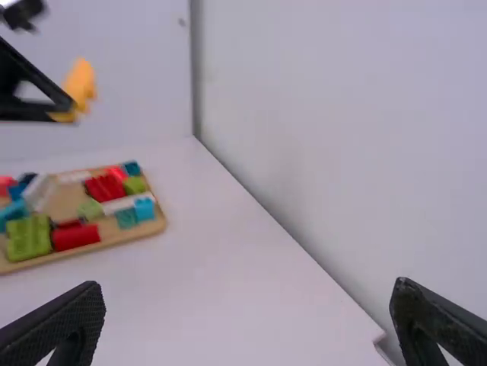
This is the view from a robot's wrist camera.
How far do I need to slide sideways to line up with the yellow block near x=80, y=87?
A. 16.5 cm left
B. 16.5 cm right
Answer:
A. 16.5 cm left
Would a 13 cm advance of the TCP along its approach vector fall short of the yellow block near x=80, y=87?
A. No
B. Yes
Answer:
B. Yes
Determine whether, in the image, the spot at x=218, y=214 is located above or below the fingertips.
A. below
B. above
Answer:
B. above
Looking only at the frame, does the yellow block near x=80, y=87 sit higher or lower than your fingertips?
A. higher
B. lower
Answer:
A. higher
